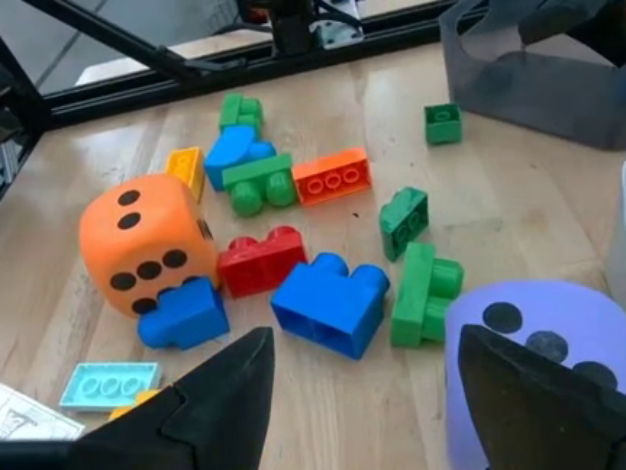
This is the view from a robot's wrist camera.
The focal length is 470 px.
Prompt: If a robot wrongly reported which side of the orange block at 328,179 the yellow block at 187,158 is on, what did it report, right or left?
Response: right

Prompt: Suppose a caption reads 'the yellow block at 187,158 appears on the right side of the orange block at 328,179'. Is the caption in error?
Response: yes

Prompt: Would a person facing the camera see the blue block at 328,305 to the right of the purple die at 557,316?
Response: yes

Prompt: In a depth map where nearer surfaces are rendered brighter, which of the blue block at 328,305 or the yellow block at 187,158 would appear brighter?
Response: the blue block

Prompt: Put a dot at the midpoint of the purple die at 557,316 and the blue block at 328,305: is the purple die at 557,316 to the dot's right or left?
Response: right

Prompt: Which of the yellow block at 187,158 or the orange die at 148,248 could the wrist camera touch with a longer straight move?
Response: the yellow block

